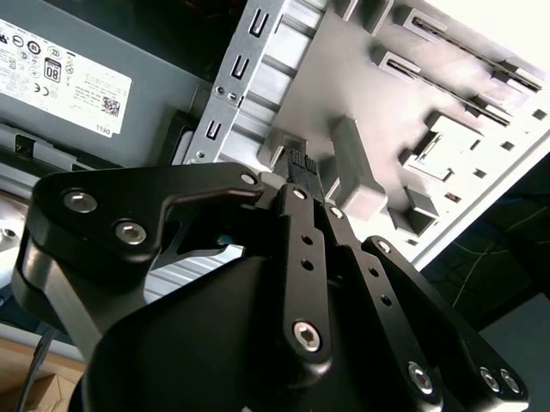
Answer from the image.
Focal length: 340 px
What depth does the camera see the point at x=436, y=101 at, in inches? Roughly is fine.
13 inches, roughly.
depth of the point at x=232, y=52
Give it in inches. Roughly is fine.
Around 7 inches.
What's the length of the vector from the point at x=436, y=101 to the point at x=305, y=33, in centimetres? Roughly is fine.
Straight line: 15 centimetres.
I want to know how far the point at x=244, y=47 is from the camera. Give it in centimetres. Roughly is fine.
About 16 centimetres.
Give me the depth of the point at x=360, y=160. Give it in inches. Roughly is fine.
It's about 11 inches away.
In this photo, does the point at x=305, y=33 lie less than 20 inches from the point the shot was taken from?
Yes.
